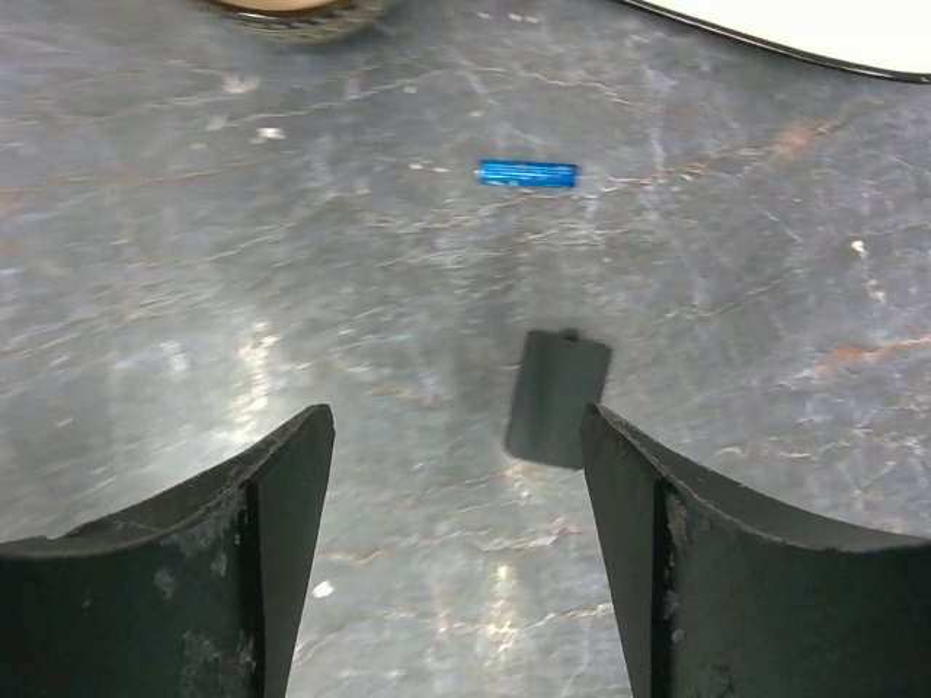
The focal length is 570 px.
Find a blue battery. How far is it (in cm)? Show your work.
Location: (502, 173)
Edges: (477, 171), (576, 176)
Size in pixels = sqrt((576 - 477)^2 + (176 - 171)^2) = 99 px
Real size: about 4.3 cm
Distance = focal length * real size / size in pixels = 570 * 4.3 / 99 = 24.8 cm
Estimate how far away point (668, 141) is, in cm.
25.0
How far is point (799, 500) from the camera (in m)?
0.261
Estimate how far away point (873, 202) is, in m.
0.254
